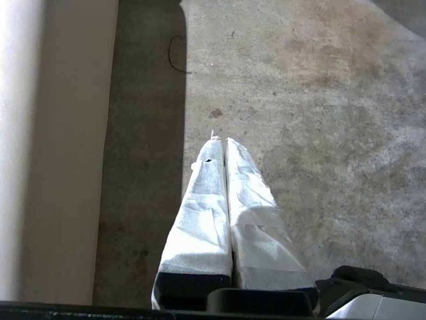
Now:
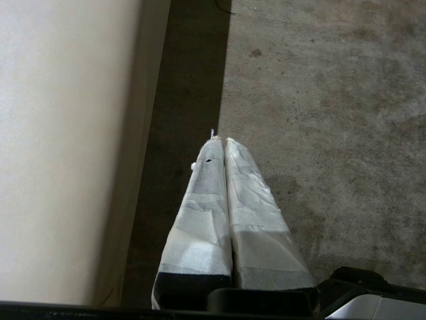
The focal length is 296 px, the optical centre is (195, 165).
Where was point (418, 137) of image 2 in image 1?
[390, 186]
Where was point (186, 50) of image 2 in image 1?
[142, 118]
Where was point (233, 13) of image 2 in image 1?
[188, 72]
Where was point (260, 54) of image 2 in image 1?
[220, 114]
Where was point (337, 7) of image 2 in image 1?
[297, 55]
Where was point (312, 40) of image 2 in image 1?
[274, 93]
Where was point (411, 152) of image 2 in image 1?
[385, 204]
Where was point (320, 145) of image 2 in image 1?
[290, 207]
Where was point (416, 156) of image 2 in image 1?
[390, 207]
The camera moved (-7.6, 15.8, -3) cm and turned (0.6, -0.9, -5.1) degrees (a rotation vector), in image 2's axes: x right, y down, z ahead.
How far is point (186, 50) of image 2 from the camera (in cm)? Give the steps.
Same point in image 1: (142, 118)
Lens distortion: small
Without the rotation = (142, 118) rotated by (-0.6, 0.9, 5.1) degrees = (151, 117)
Parallax in y = 117 - 50 = 67 px
Pixels from centre = 117 - 165 = -48 px
Depth = (focal length * move down - pixels from centre * move ahead) / parallax = (296 * 15.8 - (-48) * (-3)) / 67 = (4676.8 - 144) / 67 = 4532.8 / 67 = 67.7 cm
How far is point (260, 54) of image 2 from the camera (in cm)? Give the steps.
Same point in image 1: (220, 114)
Lens distortion: small
Without the rotation = (220, 114) rotated by (-0.6, 0.9, 5.1) degrees = (229, 120)
Parallax in y = 120 - 54 = 66 px
Pixels from centre = 120 - 165 = -45 px
Depth = (focal length * move down - pixels from centre * move ahead) / parallax = (296 * 15.8 - (-45) * (-3)) / 66 = (4676.8 - 135) / 66 = 4541.8 / 66 = 68.8 cm
